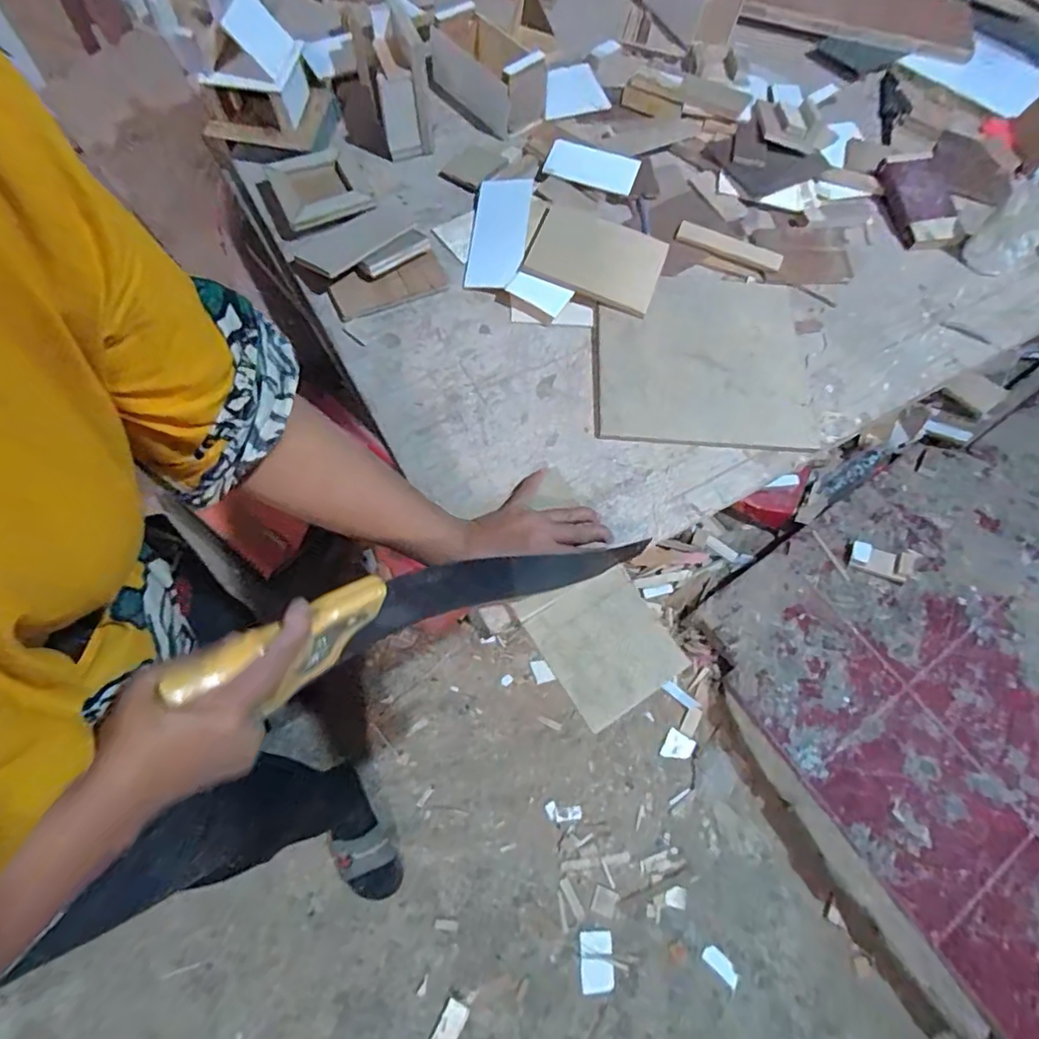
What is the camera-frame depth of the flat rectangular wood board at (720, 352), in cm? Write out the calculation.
Edge pixels: (593, 362), (805, 362)
Physical span parallel to the image plane ≈ 24.5 cm
Span in the image = 805 - 593 = 212 px
Focal length ≈ 540 px
Distance = focal length × physical span / span in the image = 540 × 24.5 / 212 = 62.4 cm
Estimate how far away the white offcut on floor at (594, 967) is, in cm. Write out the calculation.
Edge pixels: (594, 930), (599, 995)
Physical span parallel to the image plane ≈ 11.8 cm
Span in the image = √((599 - 594)² + (995 - 930)²) = 65 px
Distance = focal length × physical span / span in the image = 540 × 11.8 / 65 = 98.0 cm
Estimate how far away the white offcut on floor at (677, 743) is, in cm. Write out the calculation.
Edge pixels: (664, 740), (693, 754)
Physical span parallel to the image plane ≈ 6.7 cm
Span in the image = √((693 - 664)² + (754 - 740)²) = 32 px
Distance = focal length × physical span / span in the image = 540 × 6.7 / 32 = 113.1 cm
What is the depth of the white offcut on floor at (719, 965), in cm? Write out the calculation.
Edge pixels: (703, 949), (737, 984)
Physical span parallel to the image plane ≈ 8.8 cm
Span in the image = √((737 - 703)² + (984 - 949)²) = 49 px
Distance = focal length × physical span / span in the image = 540 × 8.8 / 49 = 97.0 cm
